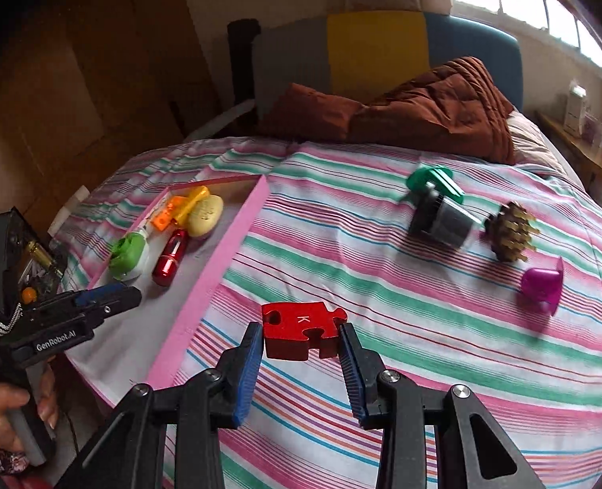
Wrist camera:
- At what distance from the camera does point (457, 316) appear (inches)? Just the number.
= 6.5
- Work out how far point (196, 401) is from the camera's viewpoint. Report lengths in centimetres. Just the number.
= 5.9
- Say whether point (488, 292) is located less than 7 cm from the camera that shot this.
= no
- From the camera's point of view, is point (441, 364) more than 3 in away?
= yes
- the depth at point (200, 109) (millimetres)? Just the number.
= 1260
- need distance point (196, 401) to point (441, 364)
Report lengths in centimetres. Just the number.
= 16.4
